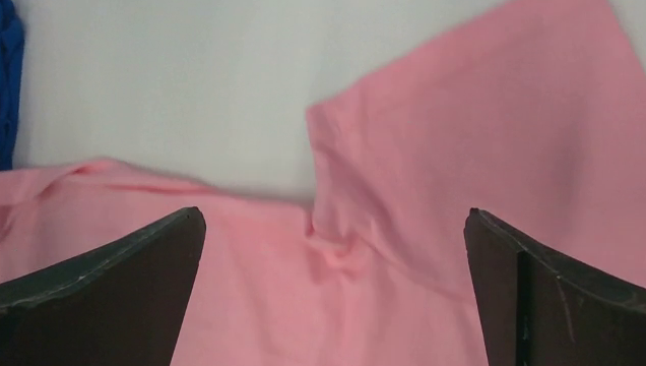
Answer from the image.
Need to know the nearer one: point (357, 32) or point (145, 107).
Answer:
Point (357, 32).
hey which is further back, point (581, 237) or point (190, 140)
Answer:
Point (190, 140).
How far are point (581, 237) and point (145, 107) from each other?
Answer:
0.306 m.
